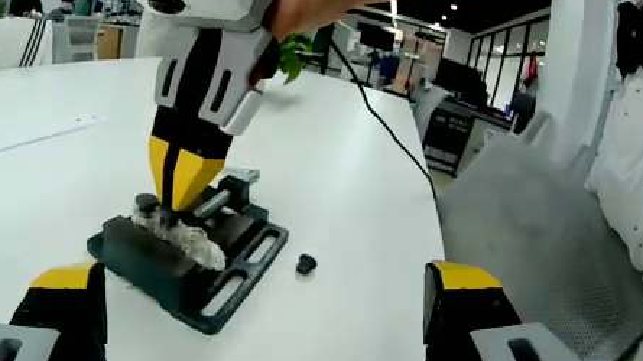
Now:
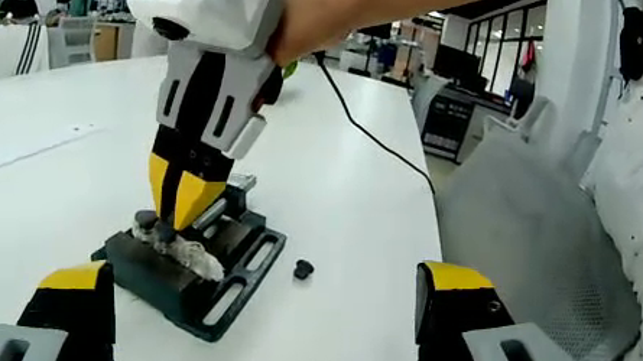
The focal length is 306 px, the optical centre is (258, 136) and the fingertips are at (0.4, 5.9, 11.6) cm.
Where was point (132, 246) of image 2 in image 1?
[130, 230]
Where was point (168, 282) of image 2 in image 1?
[167, 268]
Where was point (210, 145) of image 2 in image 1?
[207, 120]
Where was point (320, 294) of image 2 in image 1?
[323, 290]
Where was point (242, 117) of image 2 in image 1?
[239, 91]
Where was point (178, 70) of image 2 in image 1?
[176, 49]
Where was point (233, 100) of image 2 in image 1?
[230, 74]
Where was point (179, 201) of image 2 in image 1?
[177, 179]
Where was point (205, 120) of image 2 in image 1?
[203, 96]
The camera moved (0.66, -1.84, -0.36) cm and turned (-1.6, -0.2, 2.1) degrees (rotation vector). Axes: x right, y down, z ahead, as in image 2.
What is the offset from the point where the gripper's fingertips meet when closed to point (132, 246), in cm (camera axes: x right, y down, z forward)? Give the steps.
In image 1: (130, 230)
Lens distortion: too large to triangulate
Depth ~ 21.7 cm
Right of the camera ~ -10.0 cm
Down from the camera ~ 8.7 cm
From the fingertips = (right, down, depth) - fingertips = (-10.0, 8.7, 21.7) - (0.4, 5.9, 11.6) = (-10.4, 2.8, 10.1) cm
Between the fingers? no
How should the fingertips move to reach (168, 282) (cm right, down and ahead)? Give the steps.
In image 1: (167, 268)
Lens distortion: too large to triangulate
Depth ~ 19.4 cm
Right of the camera ~ -6.4 cm
Down from the camera ~ 10.4 cm
From the fingertips = (right, down, depth) - fingertips = (-6.4, 10.4, 19.4) - (0.4, 5.9, 11.6) = (-6.8, 4.5, 7.8) cm
Between the fingers? no
